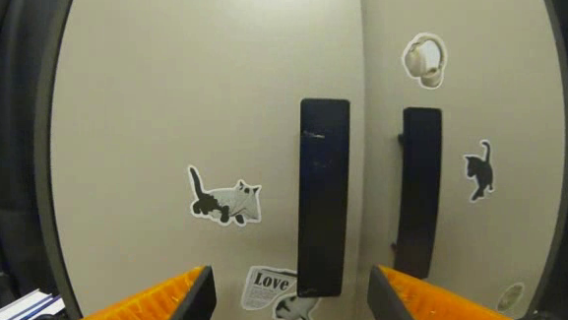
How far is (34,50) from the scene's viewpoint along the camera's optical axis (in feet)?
1.517

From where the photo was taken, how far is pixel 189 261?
18.7 cm

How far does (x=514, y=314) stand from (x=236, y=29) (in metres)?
0.376

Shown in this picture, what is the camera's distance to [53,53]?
177mm

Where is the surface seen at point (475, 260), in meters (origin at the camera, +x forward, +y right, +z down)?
(0.204, 0.149, 0.094)

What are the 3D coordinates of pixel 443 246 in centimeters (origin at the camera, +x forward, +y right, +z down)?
(20.1, 11.5, 7.4)

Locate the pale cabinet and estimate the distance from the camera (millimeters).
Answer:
(215, 70), 183 millimeters

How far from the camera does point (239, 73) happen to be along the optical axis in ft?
0.603

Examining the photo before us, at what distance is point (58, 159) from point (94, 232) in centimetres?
6.5

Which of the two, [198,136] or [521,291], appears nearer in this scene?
[198,136]

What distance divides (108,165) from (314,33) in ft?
0.543

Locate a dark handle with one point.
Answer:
(322, 197)

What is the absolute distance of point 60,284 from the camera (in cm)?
18.8

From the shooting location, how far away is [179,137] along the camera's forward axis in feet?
0.604

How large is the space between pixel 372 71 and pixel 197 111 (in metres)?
0.115

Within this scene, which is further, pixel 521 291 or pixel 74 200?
pixel 521 291

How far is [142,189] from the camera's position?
0.185m

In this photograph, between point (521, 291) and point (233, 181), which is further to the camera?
point (521, 291)

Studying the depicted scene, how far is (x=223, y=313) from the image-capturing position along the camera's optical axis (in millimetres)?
188

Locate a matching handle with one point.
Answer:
(419, 191)
